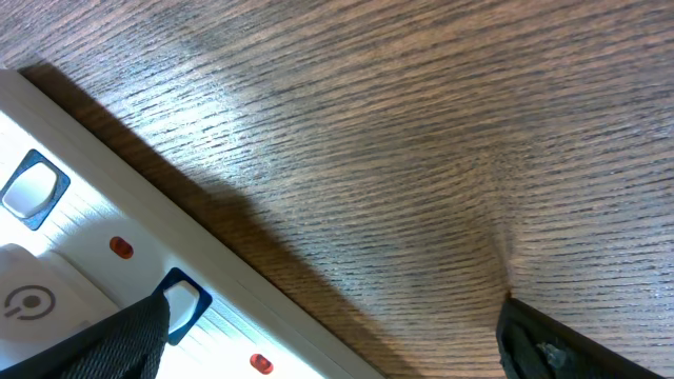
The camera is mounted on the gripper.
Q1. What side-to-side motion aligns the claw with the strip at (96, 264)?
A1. Left: 73 mm

